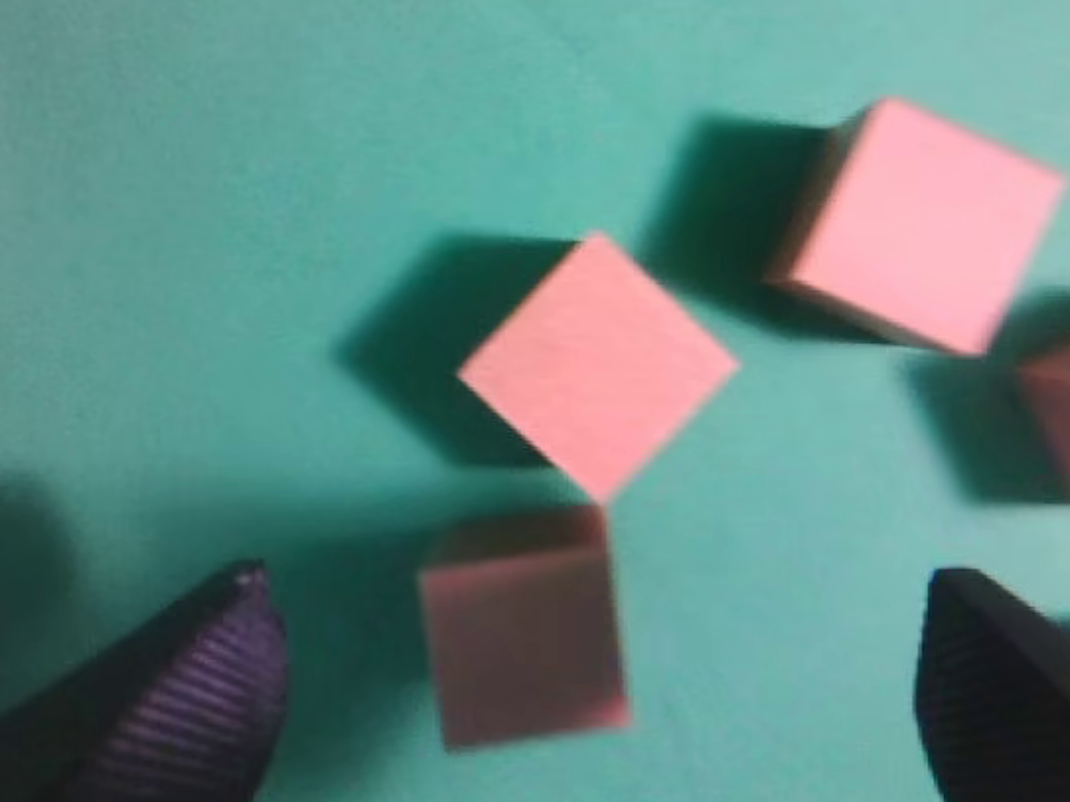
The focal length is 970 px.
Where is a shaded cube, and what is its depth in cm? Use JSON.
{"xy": [526, 650], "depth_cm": 14.7}
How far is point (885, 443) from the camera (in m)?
0.18
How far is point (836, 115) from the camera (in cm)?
17.1
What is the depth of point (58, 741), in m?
0.08
